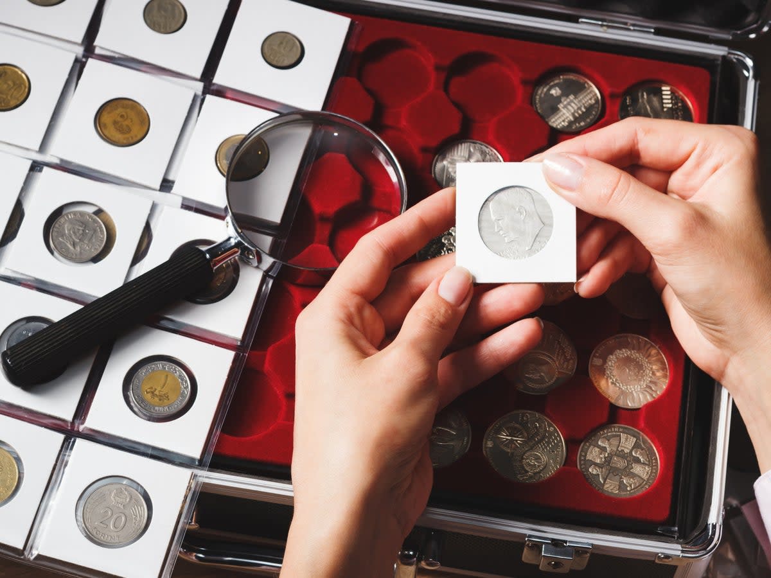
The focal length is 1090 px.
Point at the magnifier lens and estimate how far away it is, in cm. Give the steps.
Location: (312, 188)
Opposite edges: (229, 200), (401, 174)
Span in the image = sqrt((401 - 229)^2 + (200 - 174)^2) = 174 px
True span ≈ 6.6 cm
Distance = focal length * true span / span in the image = 1090 * 6.6 / 174 = 41.3 cm
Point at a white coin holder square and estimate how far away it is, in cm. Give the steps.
Location: (174, 429)
Opposite edges: (88, 412), (228, 372)
Span in the image = sqrt((228 - 88)^2 + (412 - 372)^2) = 146 px
True span ≈ 5.3 cm
Distance = focal length * true span / span in the image = 1090 * 5.3 / 146 = 39.6 cm
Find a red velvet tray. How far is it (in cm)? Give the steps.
Location: (421, 122)
Opposite edges: (448, 30), (498, 496)
Span in the image = sqrt((498 - 448)^2 + (496 - 30)^2) = 469 px
True span ≈ 18.0 cm
Distance = focal length * true span / span in the image = 1090 * 18.0 / 469 = 41.8 cm
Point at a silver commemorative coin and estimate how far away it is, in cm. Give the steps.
Location: (618, 461)
Opposite edges: (579, 448), (658, 473)
Span in the image = sqrt((658 - 579)^2 + (473 - 448)^2) = 83 px
True span ≈ 3.0 cm
Distance = focal length * true span / span in the image = 1090 * 3.0 / 83 = 39.4 cm
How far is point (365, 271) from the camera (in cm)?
36.3
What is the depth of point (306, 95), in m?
0.416
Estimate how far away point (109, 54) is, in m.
0.417
